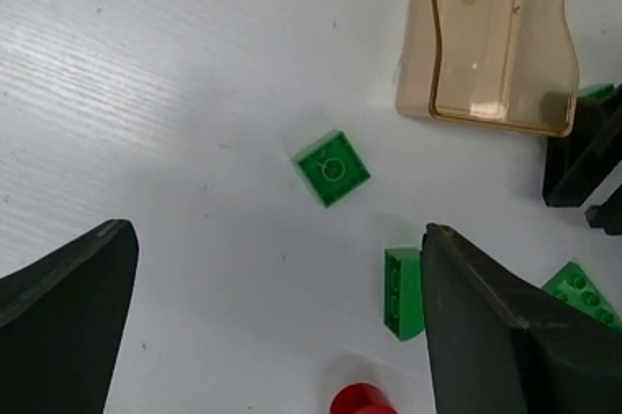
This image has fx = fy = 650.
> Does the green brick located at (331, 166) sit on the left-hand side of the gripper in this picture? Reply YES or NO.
NO
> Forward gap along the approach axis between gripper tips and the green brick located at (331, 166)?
Projected onto the approach axis, the distance from the fingertips to the green brick located at (331, 166) comes to 14.9 centimetres.
